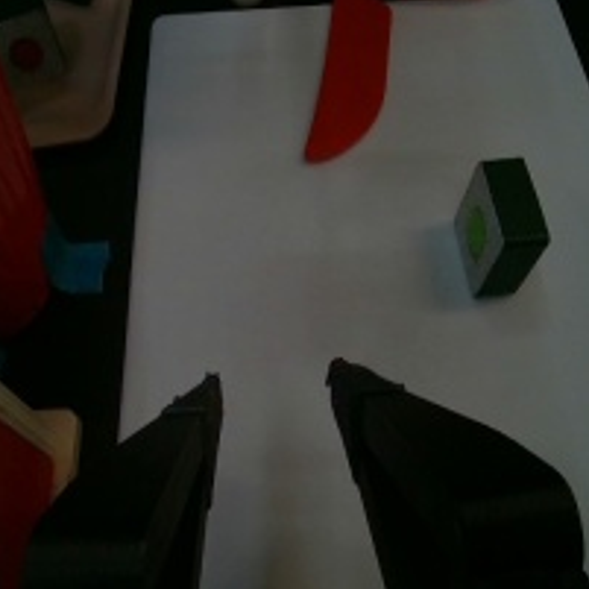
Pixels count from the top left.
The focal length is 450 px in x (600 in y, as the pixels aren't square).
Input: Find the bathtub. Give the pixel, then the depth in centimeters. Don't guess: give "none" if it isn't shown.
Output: none
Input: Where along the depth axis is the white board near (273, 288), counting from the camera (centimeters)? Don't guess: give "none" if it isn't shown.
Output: 21.3
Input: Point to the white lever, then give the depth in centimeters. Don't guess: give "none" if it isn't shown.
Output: none
